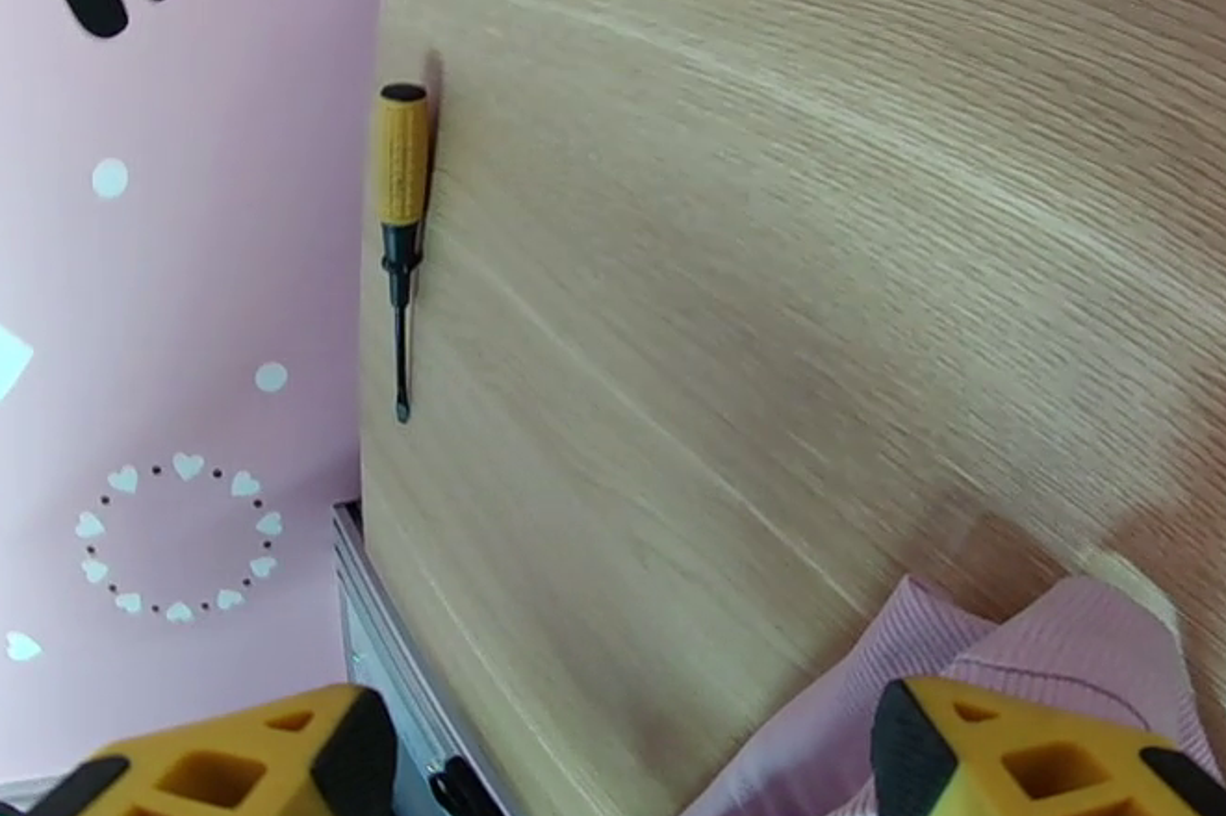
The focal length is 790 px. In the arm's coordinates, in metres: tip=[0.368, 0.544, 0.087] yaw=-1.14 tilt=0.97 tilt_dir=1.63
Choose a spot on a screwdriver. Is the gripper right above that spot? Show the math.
Screwdriver: pixel (401, 221)
Where the gripper would land: (957, 560)
Gap right in the image ≈ -0.235 m
Gap up in the image ≈ 0.059 m
Image right, in the arm's axes = (cos(yaw), sin(yaw)) = (cos(-1.14), sin(-1.14)) = (0.418, -0.909)
Image up, in the arm's axes = (-sin(yaw), cos(yaw)) = (0.909, 0.418)
Move = gap right × image right + gap up × image up = -0.235 × (0.418, -0.909) + 0.059 × (0.909, 0.418) = (-0.045, 0.238) m
Target = tip + move = (0.368, 0.544) + (-0.045, 0.238) = (0.323, 0.782) m
Distance to move = √((-0.045)² + 0.238²) = 0.242 m
Lined up (within 0.02 m)? 0.242 ≥ 0.02, so no
